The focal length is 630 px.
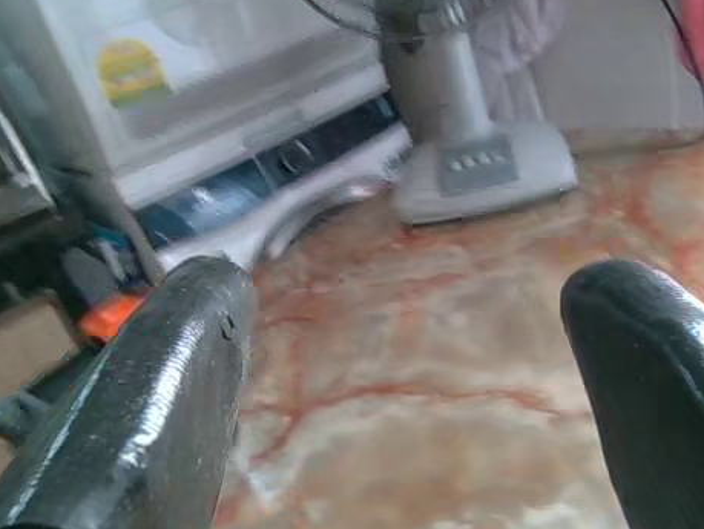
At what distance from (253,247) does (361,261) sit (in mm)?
291

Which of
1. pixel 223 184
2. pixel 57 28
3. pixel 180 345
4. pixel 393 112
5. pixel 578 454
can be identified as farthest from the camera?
pixel 393 112

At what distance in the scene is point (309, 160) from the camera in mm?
1030

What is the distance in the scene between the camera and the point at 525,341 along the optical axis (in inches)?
19.95

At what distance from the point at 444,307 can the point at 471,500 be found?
0.767ft

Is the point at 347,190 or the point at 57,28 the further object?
the point at 347,190

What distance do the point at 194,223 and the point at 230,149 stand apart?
130mm

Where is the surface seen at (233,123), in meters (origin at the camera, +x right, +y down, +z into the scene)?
(-0.182, -0.218, 0.966)

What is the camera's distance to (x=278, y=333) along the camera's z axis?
0.643 meters

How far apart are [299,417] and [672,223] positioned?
1.321ft

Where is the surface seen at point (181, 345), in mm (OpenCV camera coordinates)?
(-20, 10, 74)

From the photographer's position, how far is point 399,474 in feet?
1.376

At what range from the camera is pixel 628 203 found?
665 millimetres

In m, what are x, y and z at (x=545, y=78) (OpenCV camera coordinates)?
(0.321, -0.309, 1.021)

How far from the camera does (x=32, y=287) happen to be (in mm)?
955

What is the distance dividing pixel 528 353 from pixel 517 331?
0.032 meters

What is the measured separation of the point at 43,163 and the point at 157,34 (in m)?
0.345

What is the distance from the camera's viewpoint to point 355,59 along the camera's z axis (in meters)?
1.066

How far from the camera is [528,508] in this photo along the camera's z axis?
1.195 feet

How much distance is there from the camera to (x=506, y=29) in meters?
0.958

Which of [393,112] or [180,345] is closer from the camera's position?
[180,345]

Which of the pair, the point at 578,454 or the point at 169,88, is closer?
the point at 578,454

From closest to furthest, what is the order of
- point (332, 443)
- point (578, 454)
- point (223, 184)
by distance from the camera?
1. point (578, 454)
2. point (332, 443)
3. point (223, 184)
